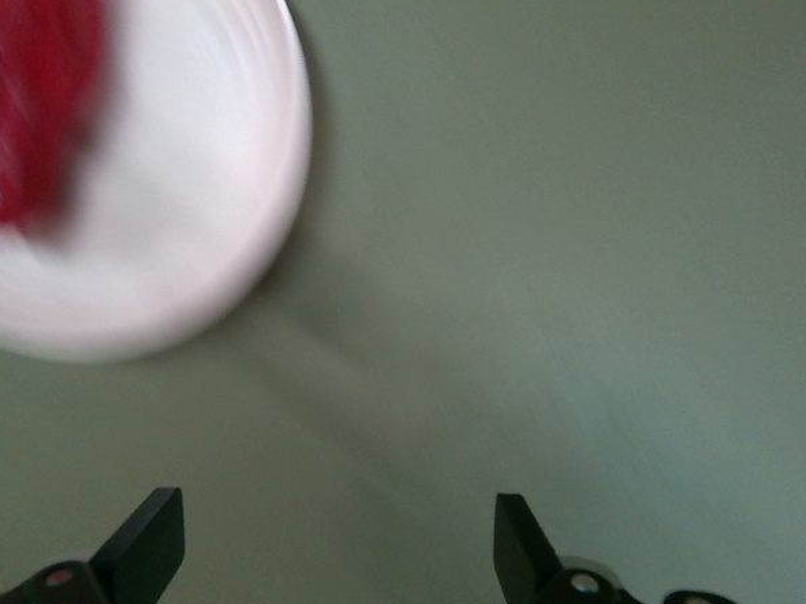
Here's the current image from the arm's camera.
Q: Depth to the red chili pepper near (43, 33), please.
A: That's 0.194 m.
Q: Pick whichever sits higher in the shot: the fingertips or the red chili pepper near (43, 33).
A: In the shot, the red chili pepper near (43, 33) appears higher than the fingertips.
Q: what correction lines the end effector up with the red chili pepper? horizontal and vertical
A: That's 0.112 m to the left and 0.166 m up.
